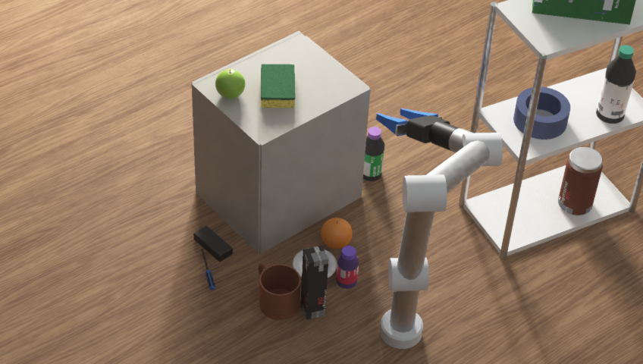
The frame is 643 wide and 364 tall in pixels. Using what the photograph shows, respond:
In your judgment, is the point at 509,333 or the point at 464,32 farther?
the point at 464,32

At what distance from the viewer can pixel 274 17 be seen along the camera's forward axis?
359.1 cm

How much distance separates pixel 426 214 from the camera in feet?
8.189

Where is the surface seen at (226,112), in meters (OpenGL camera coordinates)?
(-0.199, 0.145, -2.826)

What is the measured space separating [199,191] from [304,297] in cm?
42.3

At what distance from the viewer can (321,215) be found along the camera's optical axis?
306.4cm

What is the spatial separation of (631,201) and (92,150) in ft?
4.159

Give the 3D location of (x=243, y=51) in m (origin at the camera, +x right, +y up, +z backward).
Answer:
(-0.203, 0.338, -3.488)

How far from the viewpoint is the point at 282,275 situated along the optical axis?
9.476 feet

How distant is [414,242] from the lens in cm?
257.4

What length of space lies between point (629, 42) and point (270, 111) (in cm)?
120.5

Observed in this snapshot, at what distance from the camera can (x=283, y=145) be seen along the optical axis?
2808 mm

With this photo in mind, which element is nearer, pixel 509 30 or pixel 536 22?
pixel 536 22

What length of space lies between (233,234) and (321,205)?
21.0 cm

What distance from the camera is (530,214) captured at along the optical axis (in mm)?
3091

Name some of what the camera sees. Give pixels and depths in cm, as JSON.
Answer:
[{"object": "screwdriver", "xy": [208, 274], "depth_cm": 292.9}, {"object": "box", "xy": [314, 282], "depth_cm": 278.6}]

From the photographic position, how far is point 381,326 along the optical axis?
2826 millimetres
